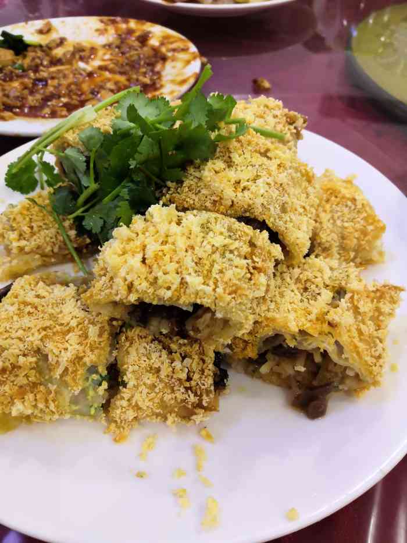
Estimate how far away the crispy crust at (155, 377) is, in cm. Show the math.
Endpoints: (124, 329), (124, 440)
Physical size ≈ 4.6 cm
Size in the image = 440 - 329 = 111 px
Focal length ≈ 420 px
Distance = focal length × physical size / size in the image = 420 × 4.6 / 111 = 17.4 cm
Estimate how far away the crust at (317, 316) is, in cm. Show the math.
Endpoints: (233, 340), (382, 375)
Physical size ≈ 6.8 cm
Size in the image = √((382 - 233)² + (375 - 340)²) = 153 px
Distance = focal length × physical size / size in the image = 420 × 6.8 / 153 = 18.7 cm
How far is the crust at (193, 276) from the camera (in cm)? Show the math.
Endpoints: (102, 246), (267, 291)
Physical size ≈ 6.5 cm
Size in the image = √((267 - 102)² + (291 - 246)²) = 171 px
Distance = focal length × physical size / size in the image = 420 × 6.5 / 171 = 16.0 cm
